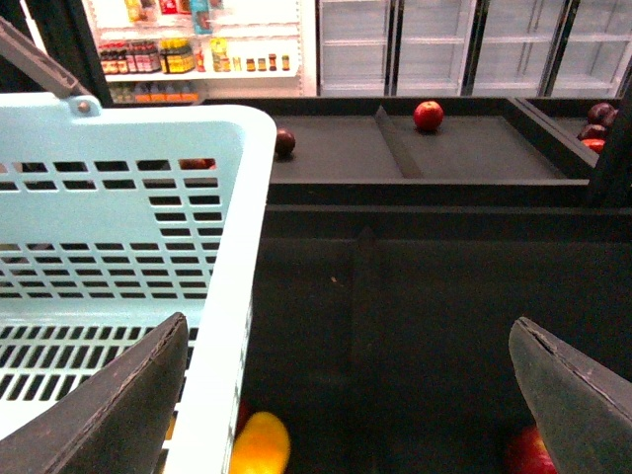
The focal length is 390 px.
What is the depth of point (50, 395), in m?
0.34
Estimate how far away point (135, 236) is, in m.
0.32
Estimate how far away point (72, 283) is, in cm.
37.6
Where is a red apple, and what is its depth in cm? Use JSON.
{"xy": [428, 115], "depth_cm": 127.9}
